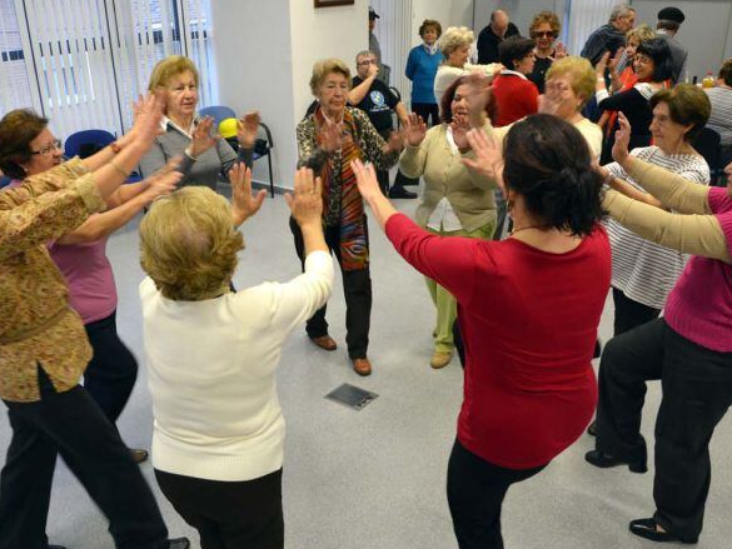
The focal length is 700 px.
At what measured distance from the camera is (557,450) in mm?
1762

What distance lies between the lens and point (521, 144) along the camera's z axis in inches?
60.8

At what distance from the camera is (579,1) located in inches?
332

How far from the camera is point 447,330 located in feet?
12.0

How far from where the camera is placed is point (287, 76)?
6083mm

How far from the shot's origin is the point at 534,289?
61.7 inches

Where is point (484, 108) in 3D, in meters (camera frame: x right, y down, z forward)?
(0.53, -0.74, 3.17)

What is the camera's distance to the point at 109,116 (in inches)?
238

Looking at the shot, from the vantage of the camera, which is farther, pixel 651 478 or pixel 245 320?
pixel 651 478

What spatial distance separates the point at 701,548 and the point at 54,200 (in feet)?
7.71

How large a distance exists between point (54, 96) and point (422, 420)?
14.0 ft

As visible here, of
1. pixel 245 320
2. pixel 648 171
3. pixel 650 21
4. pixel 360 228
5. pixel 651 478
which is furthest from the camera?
pixel 650 21

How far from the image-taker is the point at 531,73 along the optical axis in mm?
5898

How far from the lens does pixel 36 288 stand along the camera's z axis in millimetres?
1807

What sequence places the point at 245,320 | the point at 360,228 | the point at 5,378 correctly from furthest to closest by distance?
the point at 360,228 → the point at 5,378 → the point at 245,320

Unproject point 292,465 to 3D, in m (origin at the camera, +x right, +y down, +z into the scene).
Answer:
(-0.30, 0.78, 2.85)

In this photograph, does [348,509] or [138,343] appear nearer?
[348,509]

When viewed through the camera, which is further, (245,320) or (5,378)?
(5,378)

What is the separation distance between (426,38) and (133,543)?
5985 mm

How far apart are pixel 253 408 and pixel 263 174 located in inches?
212

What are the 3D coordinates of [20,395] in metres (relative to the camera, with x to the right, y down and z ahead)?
(-0.94, 0.33, 1.84)

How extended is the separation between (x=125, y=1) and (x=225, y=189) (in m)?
1.81

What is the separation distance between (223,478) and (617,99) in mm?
3659
